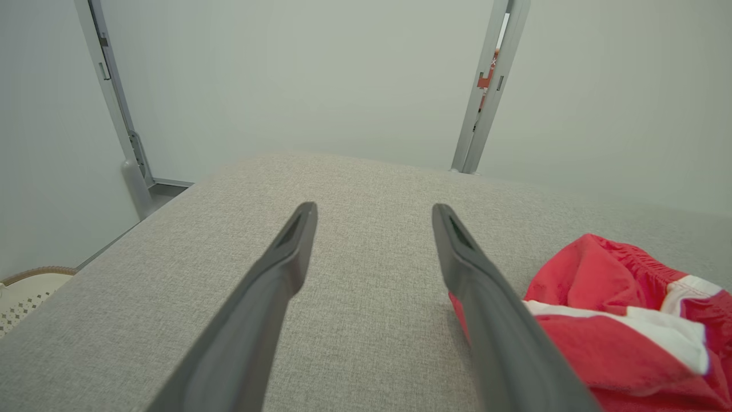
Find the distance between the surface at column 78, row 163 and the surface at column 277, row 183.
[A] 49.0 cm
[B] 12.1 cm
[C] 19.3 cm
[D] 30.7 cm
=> A
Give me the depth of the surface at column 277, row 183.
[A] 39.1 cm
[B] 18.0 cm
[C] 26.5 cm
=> A
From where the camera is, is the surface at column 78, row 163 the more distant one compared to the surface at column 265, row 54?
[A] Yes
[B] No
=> B
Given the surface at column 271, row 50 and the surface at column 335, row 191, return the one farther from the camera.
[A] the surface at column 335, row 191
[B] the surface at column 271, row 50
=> B
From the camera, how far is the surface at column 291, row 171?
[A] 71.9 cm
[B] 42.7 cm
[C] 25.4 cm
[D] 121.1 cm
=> B
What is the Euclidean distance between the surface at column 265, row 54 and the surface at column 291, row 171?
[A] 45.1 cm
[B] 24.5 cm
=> A
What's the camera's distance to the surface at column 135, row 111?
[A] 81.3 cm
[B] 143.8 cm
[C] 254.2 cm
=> A
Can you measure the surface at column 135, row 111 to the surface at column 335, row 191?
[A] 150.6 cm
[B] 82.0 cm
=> B
